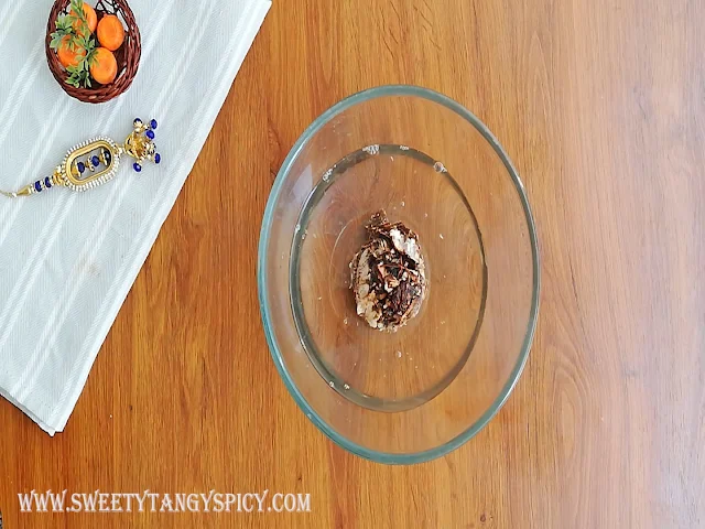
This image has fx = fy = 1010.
Looking at the picture, what's the actual width of the water in glass bowl near (333, 297)?
1) 160 mm
2) 94 mm
3) 55 mm
4) 271 mm
1
Before I do anything, I need to know how wide the glass bowl rim near (263, 267) is.
1) 99 mm
2) 217 mm
2
How about the clear glass bowl near (459, 258), does it exceed 300 mm across?
1) Yes
2) No
2
What's the 3D distance the water in glass bowl near (333, 297) to the glass bowl rim near (263, 267)?
1) 16 mm
2) 50 mm
3) 28 mm
4) 89 mm
2
how far away is the clear glass bowl near (459, 258) from the camera in this shot
1) 304 mm
2) 432 mm
3) 872 mm
4) 614 mm
4
